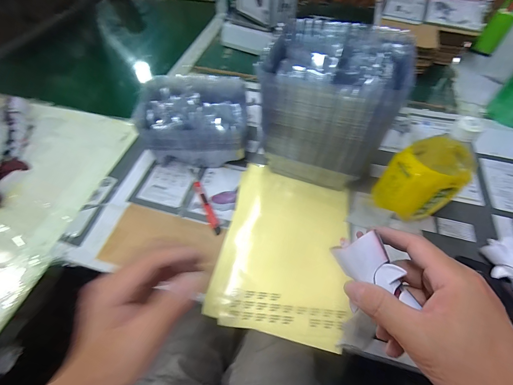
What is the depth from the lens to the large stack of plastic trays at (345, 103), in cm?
42.8
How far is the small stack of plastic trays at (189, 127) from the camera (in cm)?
50.8
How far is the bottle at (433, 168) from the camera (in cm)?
37.0
